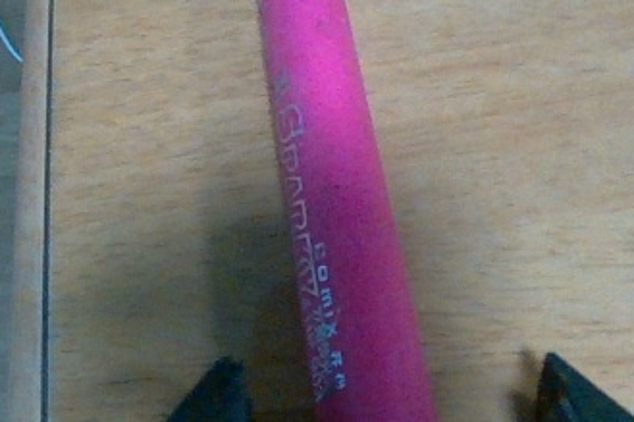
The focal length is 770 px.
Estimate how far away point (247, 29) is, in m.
0.148
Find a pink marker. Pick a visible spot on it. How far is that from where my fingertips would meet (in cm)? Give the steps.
Where the fingertips would meet: pixel (383, 380), depth ≈ 10.2 cm
Pink marker: pixel (336, 232), depth ≈ 10.7 cm
Forward = object depth - fingertip depth = 10.7 - 10.2 = 0.5 cm
Right of the fingertips ≈ -0.6 cm
Down from the fingertips ≈ -2.0 cm
Total distance = sqrt(forward^2 + right^2 + down^2) = sqrt(0.5^2 + (-0.6)^2 + (-2.0)^2) = 2.1 cm
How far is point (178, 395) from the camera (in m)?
0.113
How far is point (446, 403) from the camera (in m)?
0.109
